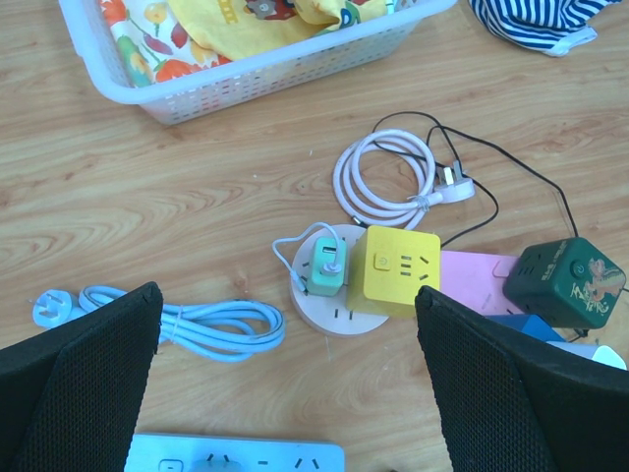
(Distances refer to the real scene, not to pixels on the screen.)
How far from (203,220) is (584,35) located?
49.6 centimetres

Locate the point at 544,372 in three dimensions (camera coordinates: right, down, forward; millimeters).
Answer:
(41, 25, 78)

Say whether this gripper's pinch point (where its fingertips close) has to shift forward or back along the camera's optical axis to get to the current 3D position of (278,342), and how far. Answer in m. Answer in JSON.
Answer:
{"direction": "forward", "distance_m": 0.211}

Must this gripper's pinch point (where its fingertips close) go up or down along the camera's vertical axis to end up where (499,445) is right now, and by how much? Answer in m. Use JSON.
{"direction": "down", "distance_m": 0.025}

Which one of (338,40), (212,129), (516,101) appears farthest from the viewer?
(516,101)

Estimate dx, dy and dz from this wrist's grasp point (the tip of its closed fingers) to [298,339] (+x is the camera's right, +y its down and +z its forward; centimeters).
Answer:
(-0.6, 7.5, 23.9)

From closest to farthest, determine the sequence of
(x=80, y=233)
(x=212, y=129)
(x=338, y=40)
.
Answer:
(x=338, y=40) → (x=80, y=233) → (x=212, y=129)

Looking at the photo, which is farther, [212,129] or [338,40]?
[212,129]

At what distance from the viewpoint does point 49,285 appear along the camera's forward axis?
14.87 inches

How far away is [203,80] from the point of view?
342 mm

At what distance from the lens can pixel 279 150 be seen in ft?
1.464

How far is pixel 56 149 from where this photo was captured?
42.0 centimetres

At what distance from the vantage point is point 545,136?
1.597 feet

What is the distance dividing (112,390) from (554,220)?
18.23 inches

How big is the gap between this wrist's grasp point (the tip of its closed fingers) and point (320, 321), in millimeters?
224

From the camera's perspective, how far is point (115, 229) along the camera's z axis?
1.314 feet

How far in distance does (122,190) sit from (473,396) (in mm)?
395

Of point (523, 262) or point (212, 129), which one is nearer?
point (523, 262)

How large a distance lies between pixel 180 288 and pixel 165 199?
0.304 feet

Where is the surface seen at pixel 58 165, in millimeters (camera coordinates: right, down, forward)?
(-261, -72, 415)

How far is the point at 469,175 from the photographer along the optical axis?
46.1 cm

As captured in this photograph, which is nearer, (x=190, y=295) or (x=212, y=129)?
(x=190, y=295)

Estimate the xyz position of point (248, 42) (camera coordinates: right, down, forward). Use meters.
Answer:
(-0.069, -0.199, 0.434)

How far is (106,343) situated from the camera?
10.4 cm

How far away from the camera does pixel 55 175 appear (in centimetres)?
41.1

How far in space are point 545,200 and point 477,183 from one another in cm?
8.7

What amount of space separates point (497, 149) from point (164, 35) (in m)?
0.375
